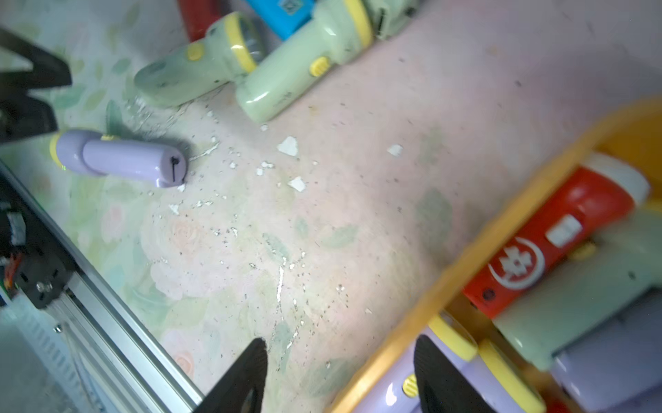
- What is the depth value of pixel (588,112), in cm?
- 18 centimeters
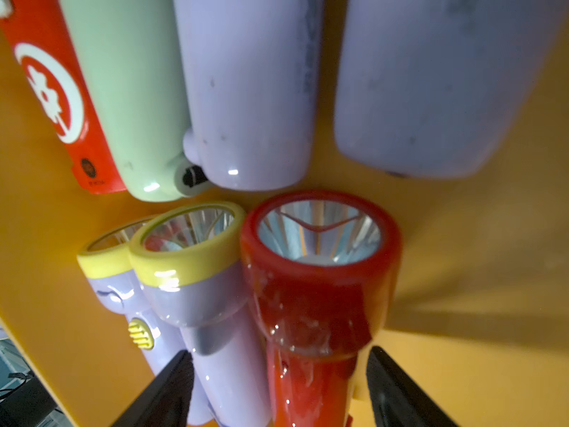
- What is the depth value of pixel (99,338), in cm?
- 12 centimeters
